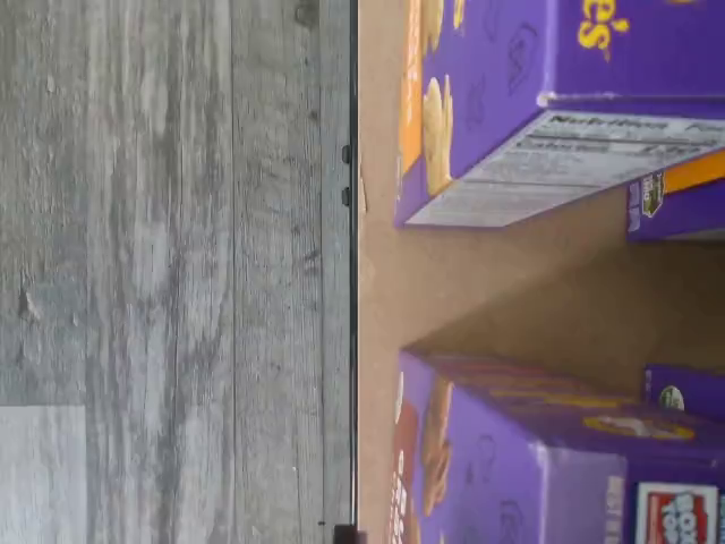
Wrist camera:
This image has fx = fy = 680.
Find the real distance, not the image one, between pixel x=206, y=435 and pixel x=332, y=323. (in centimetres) About 8.9 centimetres.
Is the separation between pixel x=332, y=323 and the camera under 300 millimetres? Nope.
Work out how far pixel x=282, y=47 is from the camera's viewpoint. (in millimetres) About 372 millimetres.
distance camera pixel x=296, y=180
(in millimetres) About 371 millimetres.
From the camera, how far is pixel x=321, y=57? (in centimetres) About 37.3 centimetres.
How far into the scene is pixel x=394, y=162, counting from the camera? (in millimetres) About 307 millimetres.
